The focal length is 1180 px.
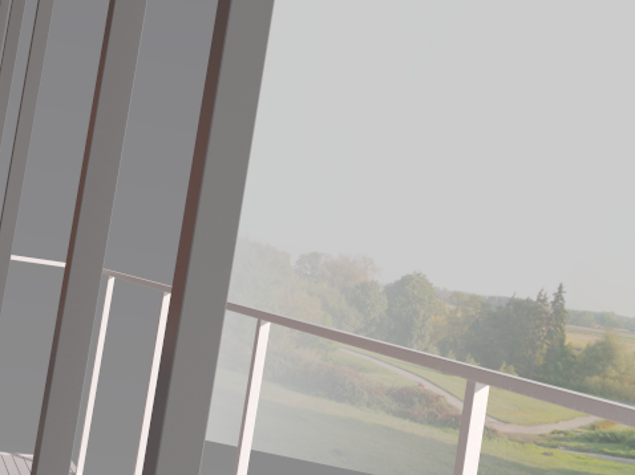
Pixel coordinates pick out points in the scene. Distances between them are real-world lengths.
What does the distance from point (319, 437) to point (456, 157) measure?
605 centimetres

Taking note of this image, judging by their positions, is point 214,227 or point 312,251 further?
point 312,251

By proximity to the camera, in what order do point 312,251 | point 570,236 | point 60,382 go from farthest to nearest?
point 312,251, point 570,236, point 60,382

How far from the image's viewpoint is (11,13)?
3466mm

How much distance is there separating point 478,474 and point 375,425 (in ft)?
7.19

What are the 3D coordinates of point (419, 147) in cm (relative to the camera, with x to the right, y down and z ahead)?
(198, -174, 2280)

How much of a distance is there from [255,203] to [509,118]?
541 centimetres

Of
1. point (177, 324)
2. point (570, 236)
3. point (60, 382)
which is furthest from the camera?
point (570, 236)

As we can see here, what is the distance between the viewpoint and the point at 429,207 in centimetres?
2262

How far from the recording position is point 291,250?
2354 centimetres

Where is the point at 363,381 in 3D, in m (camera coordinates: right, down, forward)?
(0.89, 2.78, 22.78)

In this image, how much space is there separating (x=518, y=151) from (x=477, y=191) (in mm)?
1085

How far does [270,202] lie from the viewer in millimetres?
23783

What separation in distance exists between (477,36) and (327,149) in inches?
146

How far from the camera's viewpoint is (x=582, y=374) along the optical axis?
70.0 ft

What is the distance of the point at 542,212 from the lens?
2186 centimetres

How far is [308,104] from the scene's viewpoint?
2368cm

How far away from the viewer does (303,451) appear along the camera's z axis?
23.1 m

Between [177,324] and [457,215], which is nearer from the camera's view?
[177,324]

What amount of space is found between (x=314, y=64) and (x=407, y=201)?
11.3 ft

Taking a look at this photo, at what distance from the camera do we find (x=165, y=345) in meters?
1.00

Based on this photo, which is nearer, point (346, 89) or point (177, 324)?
point (177, 324)

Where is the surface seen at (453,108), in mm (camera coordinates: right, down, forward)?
(2635, -2505, 22632)
